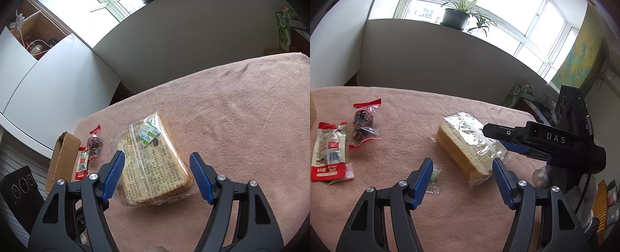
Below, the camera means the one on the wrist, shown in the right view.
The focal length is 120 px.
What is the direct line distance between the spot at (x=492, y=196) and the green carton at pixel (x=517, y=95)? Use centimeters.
about 87.0 cm
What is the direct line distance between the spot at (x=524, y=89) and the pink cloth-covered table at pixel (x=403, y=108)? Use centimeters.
about 86.4 cm
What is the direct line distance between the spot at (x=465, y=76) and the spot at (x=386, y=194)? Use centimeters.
about 76.5 cm
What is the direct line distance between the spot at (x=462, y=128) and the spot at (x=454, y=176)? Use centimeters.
about 7.0 cm
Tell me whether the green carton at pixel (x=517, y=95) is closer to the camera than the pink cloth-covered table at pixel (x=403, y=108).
no
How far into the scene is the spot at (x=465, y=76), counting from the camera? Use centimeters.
about 72.1 cm
